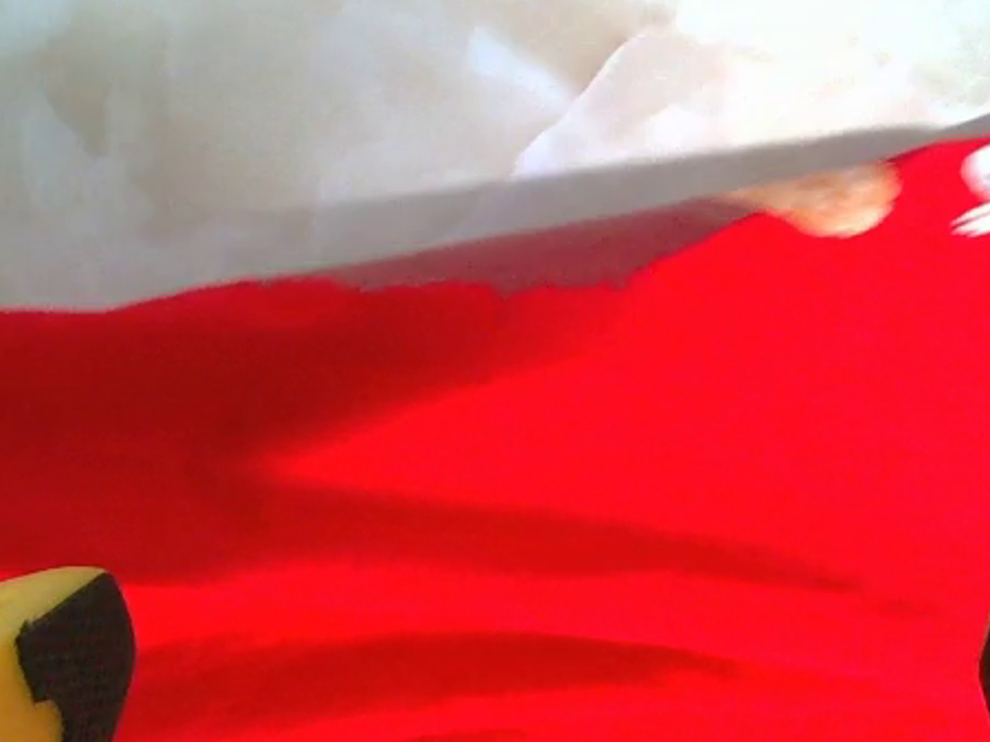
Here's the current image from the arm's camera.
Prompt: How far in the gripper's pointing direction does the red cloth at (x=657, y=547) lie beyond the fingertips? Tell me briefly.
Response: To be level with the red cloth at (x=657, y=547), the gripper must still advance 64 millimetres.

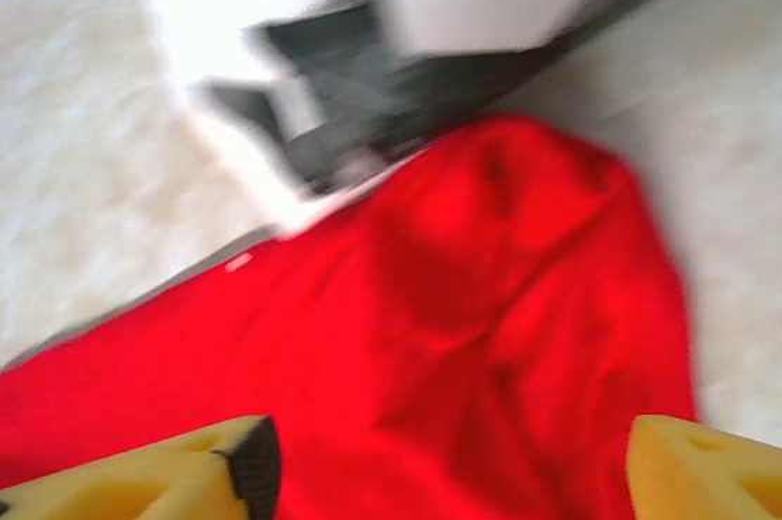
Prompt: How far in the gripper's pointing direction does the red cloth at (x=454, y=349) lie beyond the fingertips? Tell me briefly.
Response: To be level with the red cloth at (x=454, y=349), the gripper must still advance 97 millimetres.

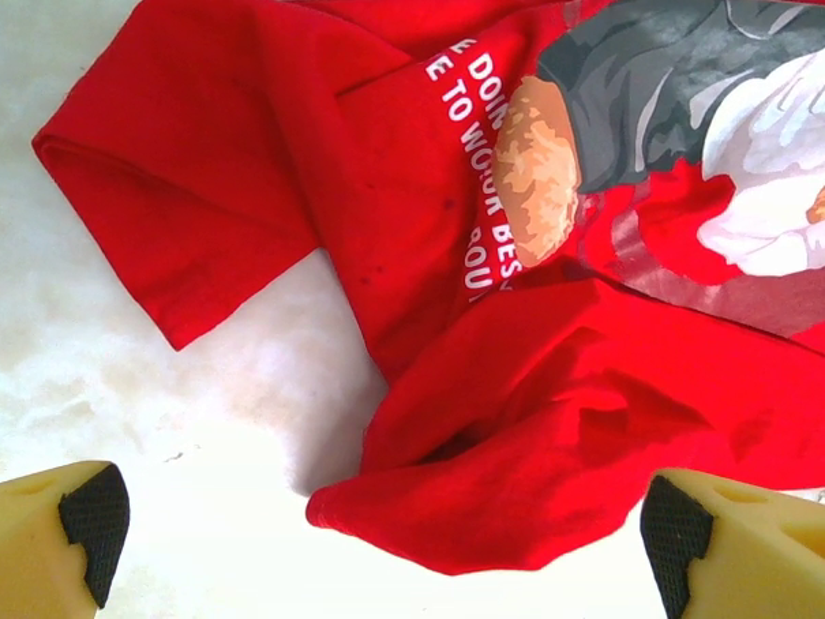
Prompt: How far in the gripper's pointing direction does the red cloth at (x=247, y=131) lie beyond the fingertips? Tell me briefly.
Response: To be level with the red cloth at (x=247, y=131), the gripper must still advance 108 millimetres.

